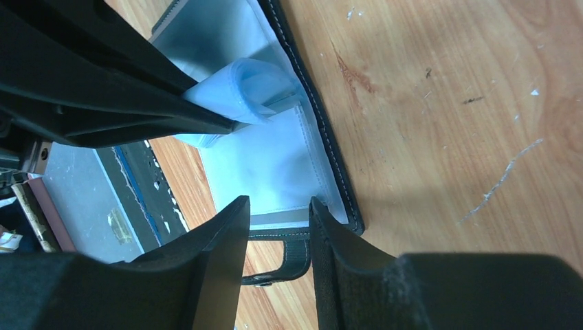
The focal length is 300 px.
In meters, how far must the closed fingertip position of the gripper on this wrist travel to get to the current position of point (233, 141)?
0.051

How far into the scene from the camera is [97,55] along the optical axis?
11.0 centimetres

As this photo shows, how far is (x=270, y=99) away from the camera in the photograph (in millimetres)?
136

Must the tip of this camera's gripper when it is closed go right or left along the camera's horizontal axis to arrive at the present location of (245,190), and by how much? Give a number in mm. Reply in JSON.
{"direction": "left", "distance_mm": 21}

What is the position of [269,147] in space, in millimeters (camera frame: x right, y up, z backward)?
(-10, 9, -162)

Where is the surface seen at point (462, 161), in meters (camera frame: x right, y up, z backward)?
(0.068, 0.001, -0.115)

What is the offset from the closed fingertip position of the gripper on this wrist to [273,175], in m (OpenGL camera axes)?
(-0.002, 0.013, -0.016)

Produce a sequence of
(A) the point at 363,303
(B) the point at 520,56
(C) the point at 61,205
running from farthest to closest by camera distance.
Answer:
1. (C) the point at 61,205
2. (B) the point at 520,56
3. (A) the point at 363,303

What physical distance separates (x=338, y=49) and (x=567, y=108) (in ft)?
0.273

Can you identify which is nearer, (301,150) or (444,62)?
(444,62)

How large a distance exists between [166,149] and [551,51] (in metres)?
0.245

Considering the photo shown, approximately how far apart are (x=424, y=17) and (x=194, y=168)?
0.186 metres

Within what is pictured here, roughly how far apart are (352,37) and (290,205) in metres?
0.089

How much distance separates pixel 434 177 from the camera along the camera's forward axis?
0.403 feet

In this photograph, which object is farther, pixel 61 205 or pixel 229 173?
pixel 61 205

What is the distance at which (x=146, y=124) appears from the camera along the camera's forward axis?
159 mm

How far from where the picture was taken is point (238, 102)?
121 millimetres

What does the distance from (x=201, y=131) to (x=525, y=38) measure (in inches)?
5.67

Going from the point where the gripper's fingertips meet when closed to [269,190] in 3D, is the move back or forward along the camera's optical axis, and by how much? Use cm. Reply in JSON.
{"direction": "forward", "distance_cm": 2.0}

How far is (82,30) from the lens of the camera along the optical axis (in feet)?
0.332

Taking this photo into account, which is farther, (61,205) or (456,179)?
(61,205)

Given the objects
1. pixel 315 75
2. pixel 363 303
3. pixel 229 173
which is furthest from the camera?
pixel 229 173

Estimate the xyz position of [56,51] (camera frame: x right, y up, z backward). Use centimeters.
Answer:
(-7.4, 3.6, -9.3)

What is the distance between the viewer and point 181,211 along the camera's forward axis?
0.268 metres

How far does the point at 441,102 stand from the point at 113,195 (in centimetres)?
37.1

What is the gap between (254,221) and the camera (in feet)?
0.608

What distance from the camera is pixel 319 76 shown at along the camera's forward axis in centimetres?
14.2
